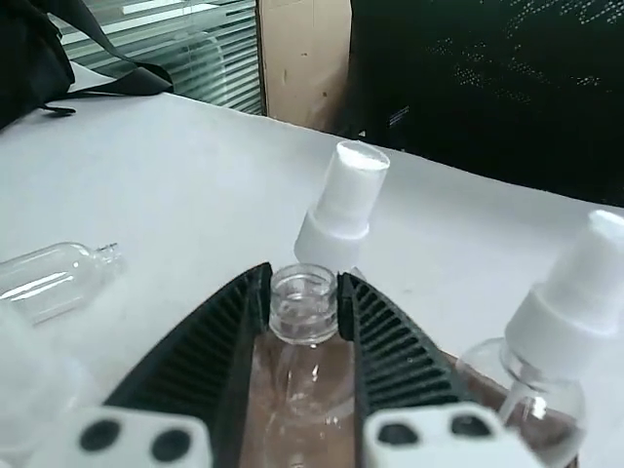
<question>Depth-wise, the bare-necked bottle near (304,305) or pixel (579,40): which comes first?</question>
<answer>Should be the bare-necked bottle near (304,305).</answer>
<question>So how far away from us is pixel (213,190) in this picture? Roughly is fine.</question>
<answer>Its depth is about 42 cm.</answer>
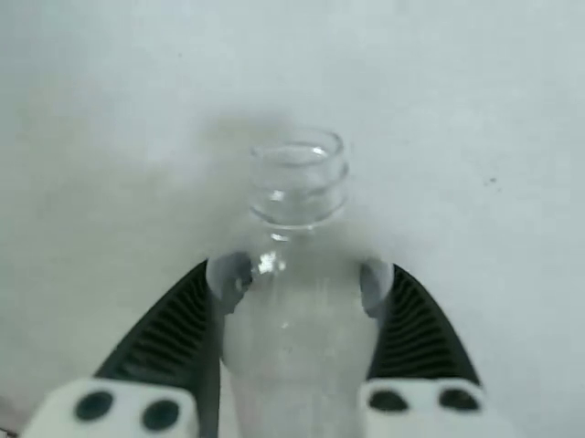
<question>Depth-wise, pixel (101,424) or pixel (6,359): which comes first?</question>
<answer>Should be pixel (101,424).</answer>
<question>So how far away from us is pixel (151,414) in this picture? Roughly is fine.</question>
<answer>Its depth is about 7 cm.</answer>
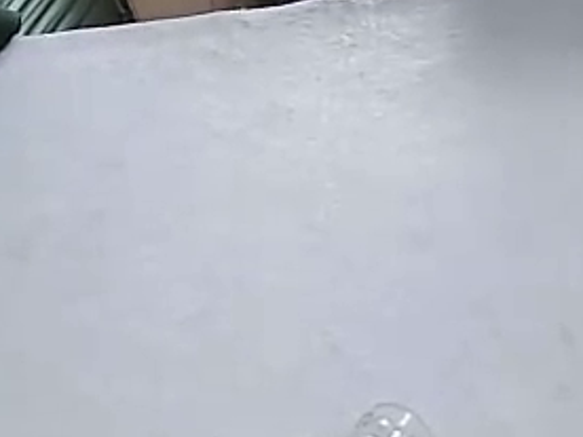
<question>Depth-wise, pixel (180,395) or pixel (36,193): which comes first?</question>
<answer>Should be pixel (180,395).</answer>
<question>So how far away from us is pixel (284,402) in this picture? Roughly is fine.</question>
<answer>Its depth is about 28 cm.</answer>
